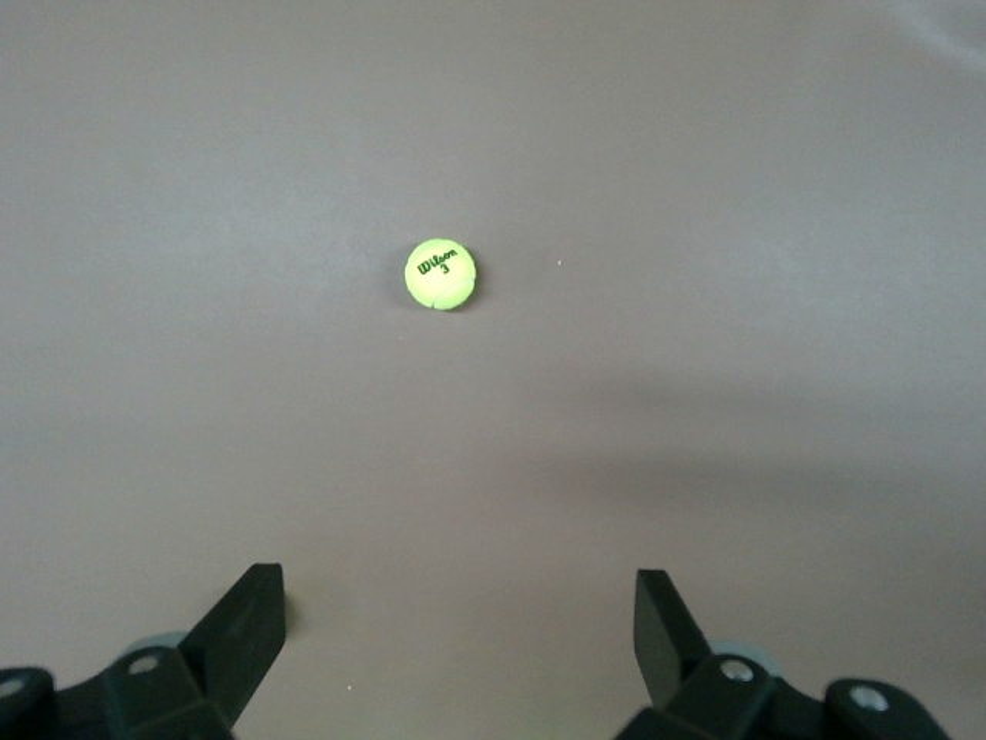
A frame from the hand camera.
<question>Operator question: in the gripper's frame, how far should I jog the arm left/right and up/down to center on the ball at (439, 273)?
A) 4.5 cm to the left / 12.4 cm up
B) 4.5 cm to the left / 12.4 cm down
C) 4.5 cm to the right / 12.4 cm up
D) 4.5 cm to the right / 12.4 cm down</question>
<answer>A) 4.5 cm to the left / 12.4 cm up</answer>
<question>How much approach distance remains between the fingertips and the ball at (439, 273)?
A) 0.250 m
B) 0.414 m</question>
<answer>B) 0.414 m</answer>
